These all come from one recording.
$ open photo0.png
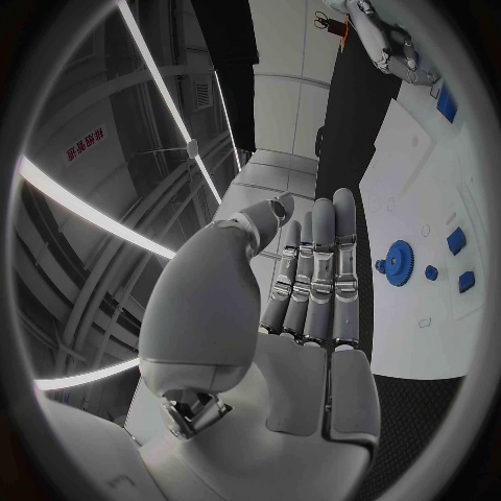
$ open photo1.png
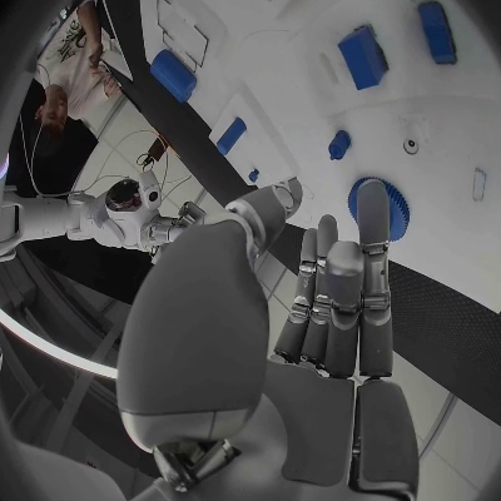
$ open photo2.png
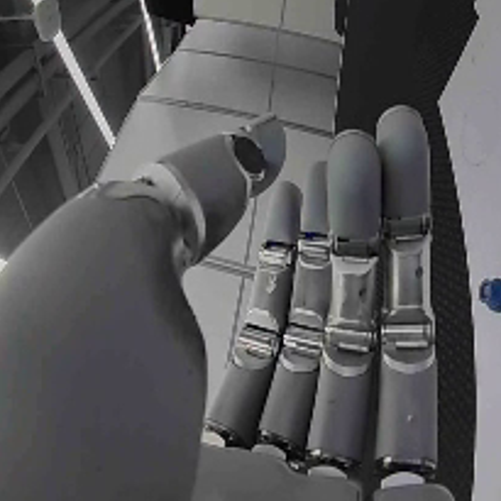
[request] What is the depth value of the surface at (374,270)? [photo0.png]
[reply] 21 cm
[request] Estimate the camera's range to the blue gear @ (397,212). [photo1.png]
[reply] 10 cm
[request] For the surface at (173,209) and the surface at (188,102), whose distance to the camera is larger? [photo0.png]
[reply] the surface at (188,102)
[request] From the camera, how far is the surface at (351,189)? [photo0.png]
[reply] 37 cm
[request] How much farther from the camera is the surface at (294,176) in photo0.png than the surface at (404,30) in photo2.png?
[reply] 145 cm
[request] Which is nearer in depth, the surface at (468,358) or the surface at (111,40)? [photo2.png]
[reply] the surface at (468,358)
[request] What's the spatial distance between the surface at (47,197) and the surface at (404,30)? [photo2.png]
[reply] 307 cm
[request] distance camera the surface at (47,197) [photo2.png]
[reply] 269 cm
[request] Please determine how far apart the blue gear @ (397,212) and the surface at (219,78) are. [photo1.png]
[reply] 20 cm
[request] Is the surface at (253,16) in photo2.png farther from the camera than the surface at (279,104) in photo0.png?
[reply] yes
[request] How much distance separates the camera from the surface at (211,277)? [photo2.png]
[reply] 128 cm
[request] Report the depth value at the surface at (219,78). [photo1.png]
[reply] 15 cm
